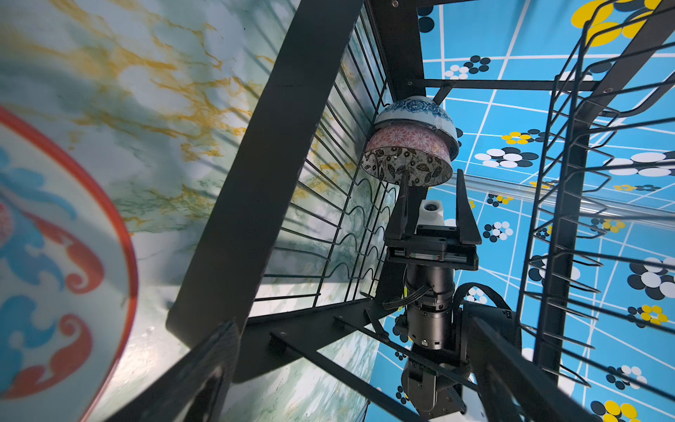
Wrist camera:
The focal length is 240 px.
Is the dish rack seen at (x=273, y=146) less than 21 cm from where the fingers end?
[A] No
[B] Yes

B

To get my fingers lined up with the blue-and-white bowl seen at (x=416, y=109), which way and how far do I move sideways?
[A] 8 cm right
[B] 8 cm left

A

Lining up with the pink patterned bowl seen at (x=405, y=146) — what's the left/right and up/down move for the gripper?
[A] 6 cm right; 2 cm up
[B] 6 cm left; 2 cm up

A

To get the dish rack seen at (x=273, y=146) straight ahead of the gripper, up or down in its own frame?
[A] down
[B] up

B

